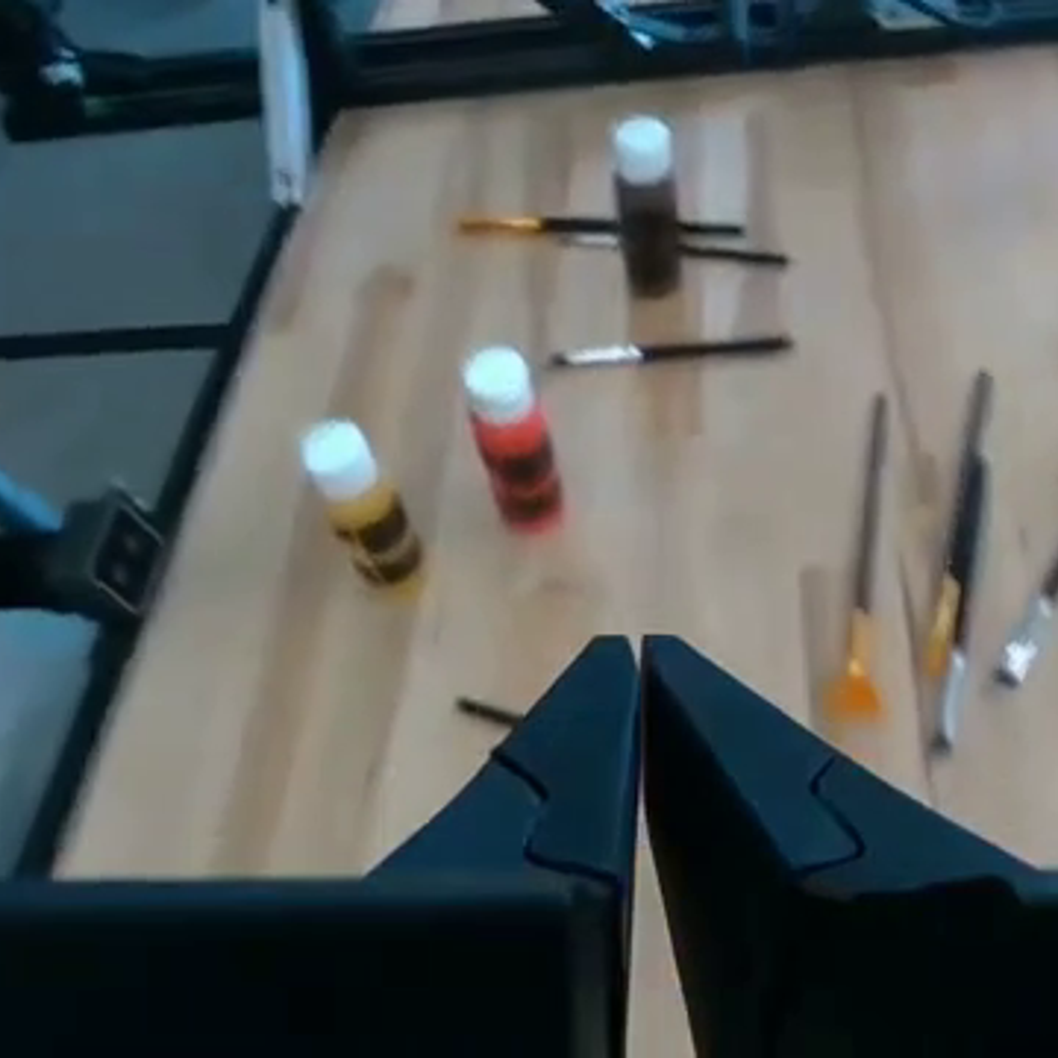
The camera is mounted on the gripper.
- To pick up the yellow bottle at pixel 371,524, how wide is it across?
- 3.1 cm
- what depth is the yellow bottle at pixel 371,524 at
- 40.8 cm
